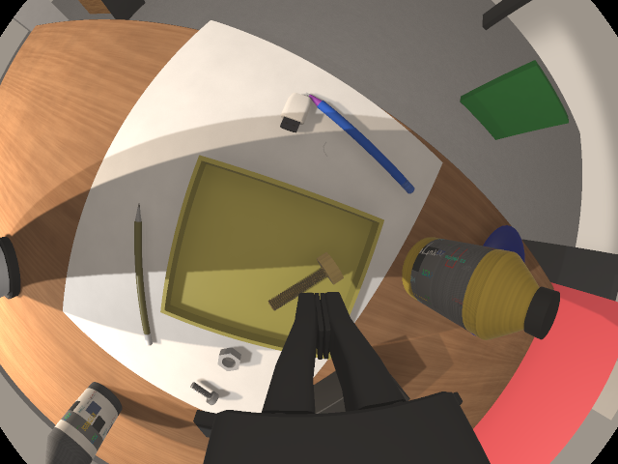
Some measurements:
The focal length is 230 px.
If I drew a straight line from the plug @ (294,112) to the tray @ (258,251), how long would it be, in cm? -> Roughly 11.3 centimeters
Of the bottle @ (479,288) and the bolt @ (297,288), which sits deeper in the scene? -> The bolt
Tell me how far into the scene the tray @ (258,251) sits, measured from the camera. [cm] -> Roughly 17.2 centimeters
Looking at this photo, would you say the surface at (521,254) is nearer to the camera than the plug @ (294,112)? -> No
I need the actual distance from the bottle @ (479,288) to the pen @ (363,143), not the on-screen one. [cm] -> Roughly 13.9 centimeters
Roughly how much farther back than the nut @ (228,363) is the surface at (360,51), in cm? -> Roughly 91.5 centimeters
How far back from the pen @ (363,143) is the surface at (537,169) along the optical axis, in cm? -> Roughly 131.2 centimeters
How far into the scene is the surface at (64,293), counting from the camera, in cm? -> Roughly 14.1 centimeters
